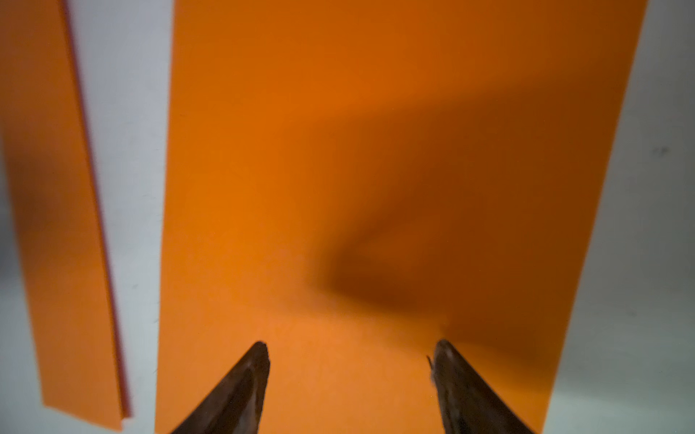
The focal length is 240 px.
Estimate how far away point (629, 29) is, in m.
0.085
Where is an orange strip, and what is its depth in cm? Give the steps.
Location: (389, 139)
Edges: (165, 215), (593, 217)
Size in pixels = √((593 - 165)² + (217 - 215)²) = 428 px
Real size ≈ 20.9 cm
Distance from the camera = focal length · real size / size in pixels = 240 · 20.9 / 428 = 11.7 cm
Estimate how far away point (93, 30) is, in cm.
15.2
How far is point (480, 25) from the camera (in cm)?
9.6
